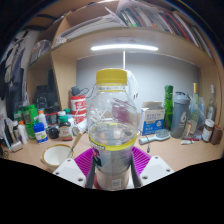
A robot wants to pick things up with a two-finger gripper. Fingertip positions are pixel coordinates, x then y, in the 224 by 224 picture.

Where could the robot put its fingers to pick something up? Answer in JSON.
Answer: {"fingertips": [[138, 145], [153, 143]]}

